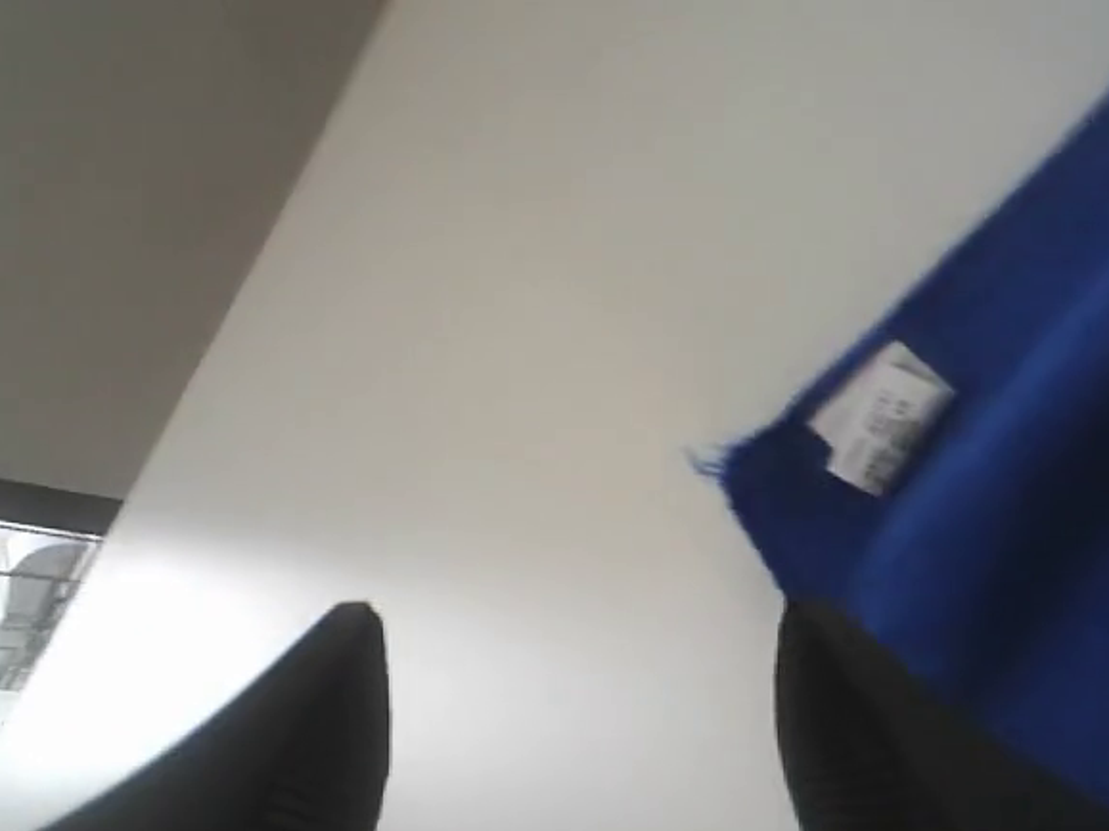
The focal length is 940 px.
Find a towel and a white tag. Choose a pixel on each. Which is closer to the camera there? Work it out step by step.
Towel: at (1031, 519), depth ≈ 16.9 cm
White tag: at (882, 443), depth ≈ 19.5 cm
Depths: 16.9 < 19.5
Closer to the camera: towel
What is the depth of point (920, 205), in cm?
20.5
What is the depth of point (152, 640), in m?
0.421
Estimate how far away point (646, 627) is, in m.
0.226
